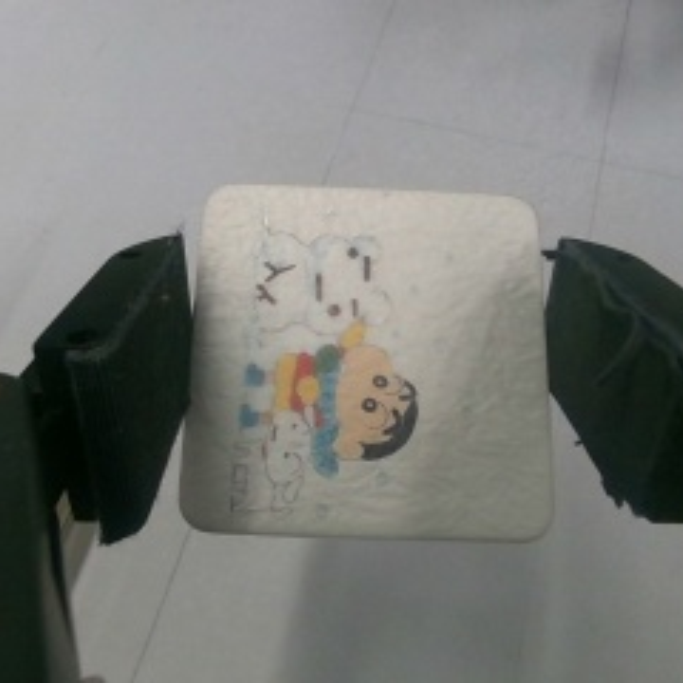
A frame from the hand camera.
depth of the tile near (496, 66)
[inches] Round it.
Roughly 9 inches.

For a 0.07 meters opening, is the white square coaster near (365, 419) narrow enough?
yes

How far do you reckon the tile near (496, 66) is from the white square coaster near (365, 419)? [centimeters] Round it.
Approximately 20 centimeters.

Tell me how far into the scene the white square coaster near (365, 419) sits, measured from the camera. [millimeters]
Looks like 91 millimeters.

